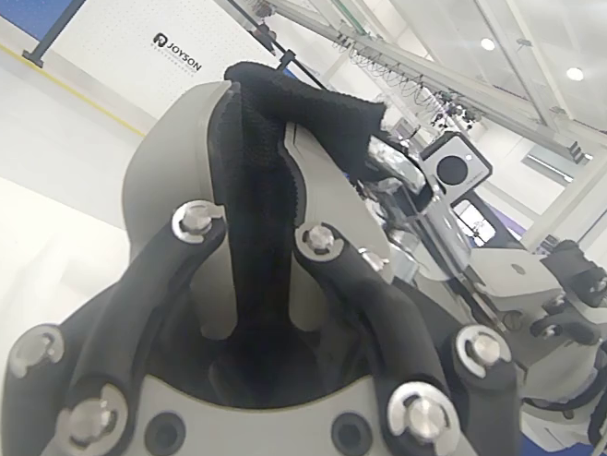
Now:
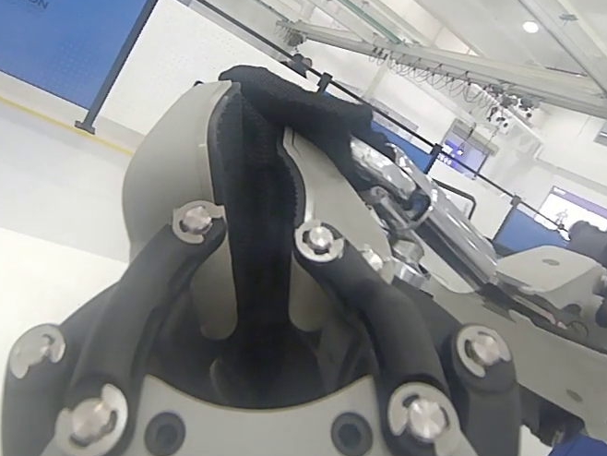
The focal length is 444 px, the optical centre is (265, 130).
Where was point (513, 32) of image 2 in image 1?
[470, 46]
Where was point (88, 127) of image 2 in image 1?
[36, 59]
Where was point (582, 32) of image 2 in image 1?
[533, 59]
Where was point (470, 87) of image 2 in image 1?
[421, 90]
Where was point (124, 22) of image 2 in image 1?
out of view
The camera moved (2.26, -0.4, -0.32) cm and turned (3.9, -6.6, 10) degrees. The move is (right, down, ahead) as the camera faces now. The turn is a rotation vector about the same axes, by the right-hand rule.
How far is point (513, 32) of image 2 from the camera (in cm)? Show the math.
Match in image 1: (470, 46)
Lens distortion: small
Without the rotation = (470, 46) rotated by (-3.9, 6.6, -10) degrees = (516, 32)
Shift in x = 516 - 513 = 3 px, too small to triangulate
Depth ≈ 587.7 cm
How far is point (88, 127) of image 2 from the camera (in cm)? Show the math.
Match in image 1: (36, 59)
Lens distortion: small
Without the rotation = (36, 59) rotated by (-3.9, 6.6, -10) degrees = (93, 127)
Shift in x = 93 - 88 = 5 px, too small to triangulate
Depth ≈ 302.0 cm
